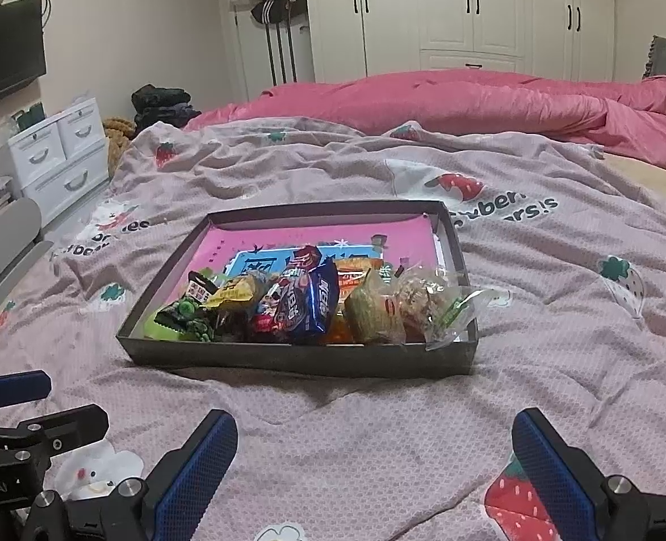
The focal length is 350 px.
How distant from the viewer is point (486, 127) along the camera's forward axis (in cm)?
71.0

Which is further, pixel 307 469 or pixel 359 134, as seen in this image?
pixel 359 134

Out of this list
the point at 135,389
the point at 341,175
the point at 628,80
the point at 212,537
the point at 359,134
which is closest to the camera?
the point at 212,537

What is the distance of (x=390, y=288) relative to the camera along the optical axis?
0.233 meters

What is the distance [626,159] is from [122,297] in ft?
3.590

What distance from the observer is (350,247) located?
0.384 metres

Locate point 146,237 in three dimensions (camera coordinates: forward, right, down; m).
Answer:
(0.455, -0.271, -0.054)

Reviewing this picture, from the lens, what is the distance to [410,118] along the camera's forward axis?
70.7 centimetres

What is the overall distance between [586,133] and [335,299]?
900mm

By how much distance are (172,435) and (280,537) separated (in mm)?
114

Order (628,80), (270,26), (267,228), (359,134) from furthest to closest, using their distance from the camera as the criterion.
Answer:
(270,26) → (628,80) → (359,134) → (267,228)

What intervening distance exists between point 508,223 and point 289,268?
0.239 metres

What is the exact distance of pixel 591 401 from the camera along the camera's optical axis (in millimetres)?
173

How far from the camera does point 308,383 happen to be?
0.808ft

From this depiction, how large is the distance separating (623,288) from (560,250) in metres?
0.080

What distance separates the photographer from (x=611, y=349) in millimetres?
201

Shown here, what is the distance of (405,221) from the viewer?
1.333ft

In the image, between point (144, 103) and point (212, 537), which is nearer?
point (212, 537)

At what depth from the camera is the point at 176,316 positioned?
258 millimetres

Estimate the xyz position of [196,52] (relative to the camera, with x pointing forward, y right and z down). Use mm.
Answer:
(2418, -1220, -1897)

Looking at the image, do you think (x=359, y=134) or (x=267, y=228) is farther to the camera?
(x=359, y=134)

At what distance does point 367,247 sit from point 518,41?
265.6 centimetres

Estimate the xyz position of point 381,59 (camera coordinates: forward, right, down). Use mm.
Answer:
(2271, 310, -1603)
